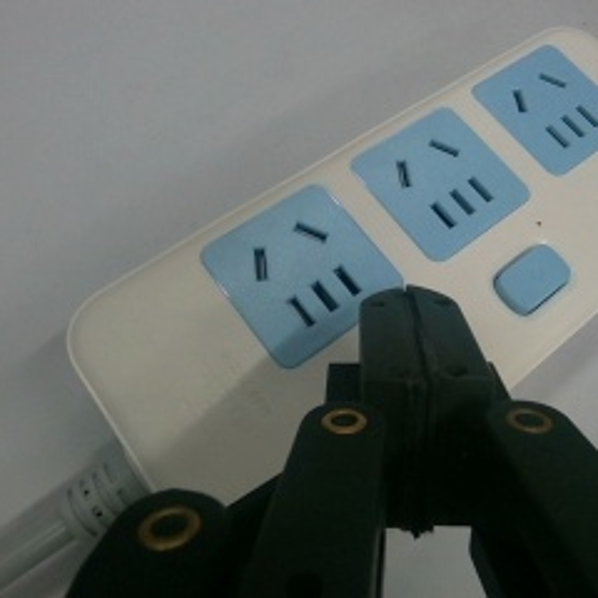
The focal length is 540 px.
The power strip sits toward which compass direction, east or west, if this photo was taken with the camera level and looking north? east
In photo terms, if a rope tied to the power strip is pulled rightwards, does the power strip move toward the centre or away from the centre? away from the centre
